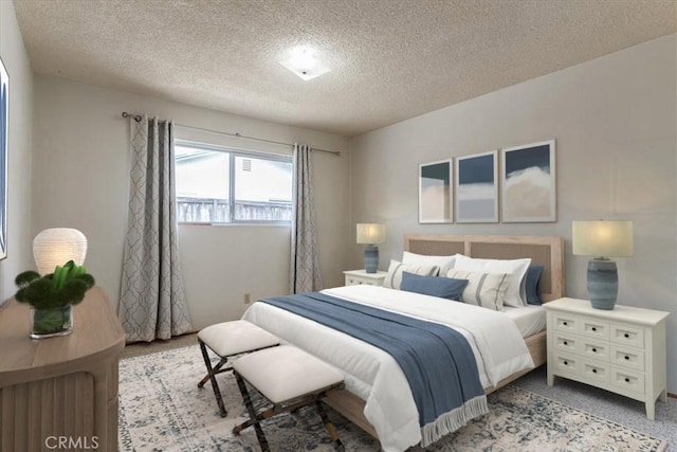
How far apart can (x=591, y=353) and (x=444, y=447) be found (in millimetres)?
1345

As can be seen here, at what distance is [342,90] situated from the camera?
3.48m

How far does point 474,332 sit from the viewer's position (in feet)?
7.18

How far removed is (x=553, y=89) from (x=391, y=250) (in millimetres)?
2523

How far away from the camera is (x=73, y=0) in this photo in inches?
83.6

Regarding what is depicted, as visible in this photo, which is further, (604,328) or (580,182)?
(580,182)

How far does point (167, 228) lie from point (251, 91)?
5.55 ft

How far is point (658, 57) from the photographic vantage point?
2521mm

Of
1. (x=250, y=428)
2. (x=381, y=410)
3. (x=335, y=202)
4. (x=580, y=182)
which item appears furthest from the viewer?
(x=335, y=202)

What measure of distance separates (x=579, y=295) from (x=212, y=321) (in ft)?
12.4

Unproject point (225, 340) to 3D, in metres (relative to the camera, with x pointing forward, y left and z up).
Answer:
(2.34, 0.77, -0.78)

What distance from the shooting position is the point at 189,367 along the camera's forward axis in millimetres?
2975

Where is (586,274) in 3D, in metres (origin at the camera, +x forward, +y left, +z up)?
(2.76, -2.00, -0.39)

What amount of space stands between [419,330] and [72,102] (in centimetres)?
375

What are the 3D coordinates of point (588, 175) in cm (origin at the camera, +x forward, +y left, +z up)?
(286, -209, 42)

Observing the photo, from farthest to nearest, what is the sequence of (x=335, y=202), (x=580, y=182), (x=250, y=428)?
1. (x=335, y=202)
2. (x=580, y=182)
3. (x=250, y=428)

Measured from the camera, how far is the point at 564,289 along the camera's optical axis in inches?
117

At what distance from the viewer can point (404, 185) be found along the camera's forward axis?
447cm

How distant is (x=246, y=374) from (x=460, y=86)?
314 centimetres

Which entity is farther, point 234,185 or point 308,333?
point 234,185

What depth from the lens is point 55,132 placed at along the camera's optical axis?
3.21 meters

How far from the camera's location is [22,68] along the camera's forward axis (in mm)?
2561

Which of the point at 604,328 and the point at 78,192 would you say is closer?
the point at 604,328
